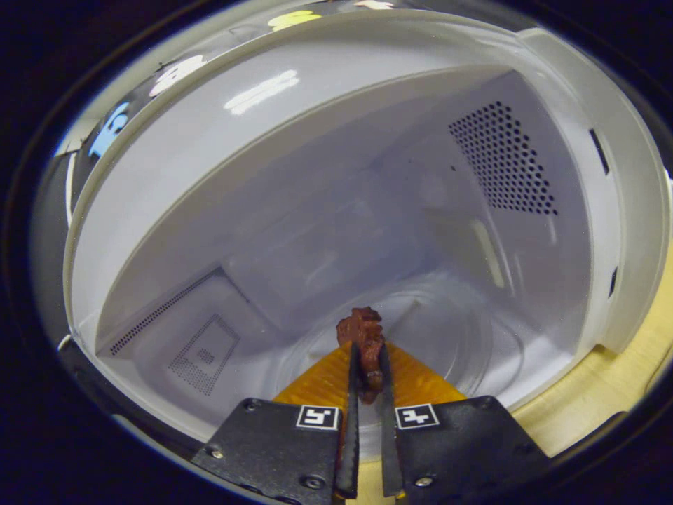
**How far is the spot at pixel (348, 304) to the spot at pixel (393, 401)? I need it in millimetres.**
240 mm.

**Is the gap between the camera and the spot at pixel (329, 380) smaller than 44 mm? True or false?**
False.

**Between the spot at pixel (442, 388) and the spot at pixel (359, 278), what's the distance? I need it in millimetres.**
251 mm.

**Determine the distance from the spot at pixel (329, 380) to the spot at pixel (271, 407). I need it in millimetres.**
36 mm.

**Given the spot at pixel (400, 371) and the spot at pixel (359, 278), return the one farther from the camera.**
The spot at pixel (359, 278).

**Need the camera-distance difference: the spot at pixel (348, 304) minus the spot at pixel (442, 388). I need it in millimetres.**
235 mm.

**If I'm looking through this camera, how far away is the spot at pixel (271, 407)? I need it in millimetres.**
60 mm.

